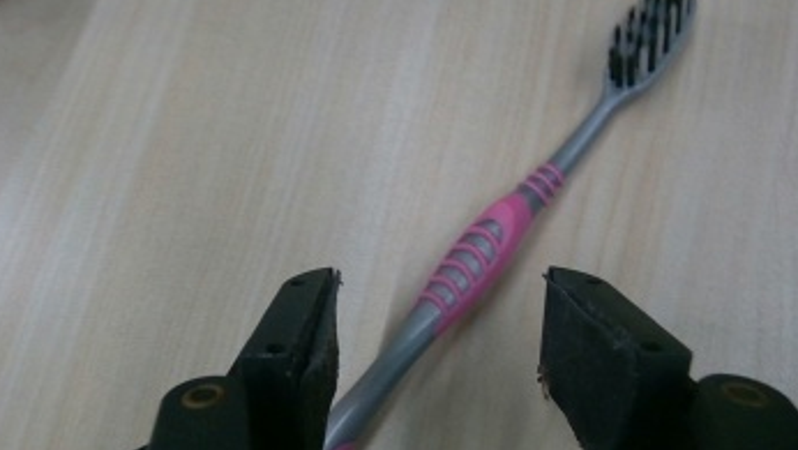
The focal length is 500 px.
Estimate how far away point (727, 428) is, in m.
0.059
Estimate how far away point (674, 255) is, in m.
0.121
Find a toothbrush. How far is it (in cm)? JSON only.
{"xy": [651, 33], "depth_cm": 12.1}
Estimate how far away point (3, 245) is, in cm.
15.6
